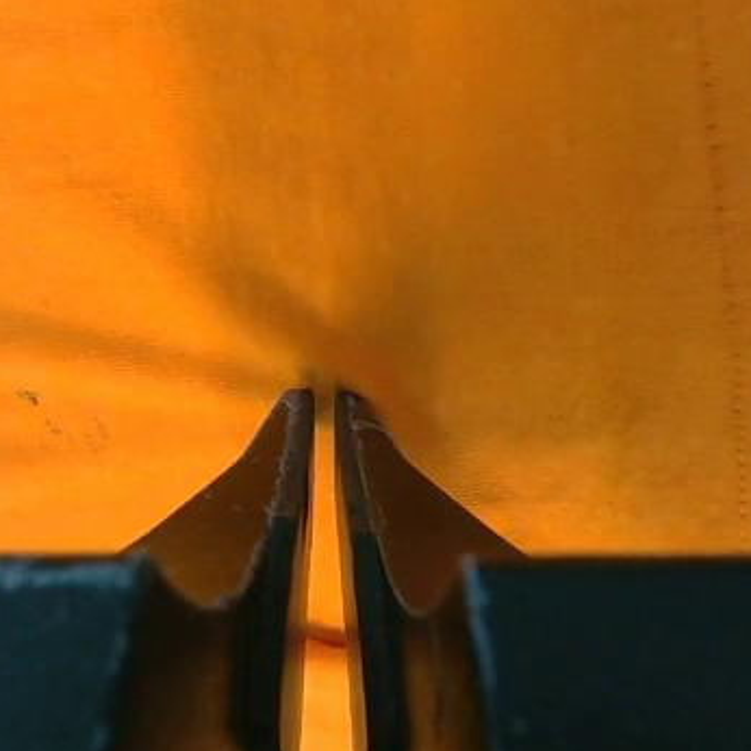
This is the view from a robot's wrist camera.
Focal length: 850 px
remaining gripper advance to the orange cloth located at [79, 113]: 3.0 cm.
the orange cloth left or right of hand: Left.
